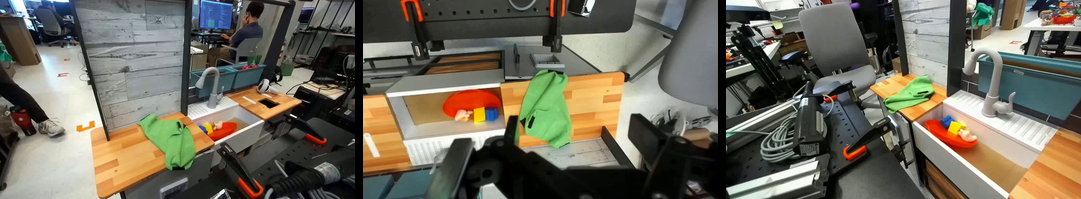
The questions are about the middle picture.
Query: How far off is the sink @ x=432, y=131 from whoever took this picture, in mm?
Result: roughly 689 mm
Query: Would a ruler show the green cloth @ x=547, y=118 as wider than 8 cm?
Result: yes
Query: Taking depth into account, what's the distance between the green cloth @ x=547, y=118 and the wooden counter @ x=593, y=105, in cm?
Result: roughly 15.8 cm
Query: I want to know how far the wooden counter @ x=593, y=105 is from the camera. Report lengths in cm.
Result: roughly 66.9 cm
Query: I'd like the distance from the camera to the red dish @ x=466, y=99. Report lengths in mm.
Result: roughly 661 mm
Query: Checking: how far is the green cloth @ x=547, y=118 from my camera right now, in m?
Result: roughly 0.654 m
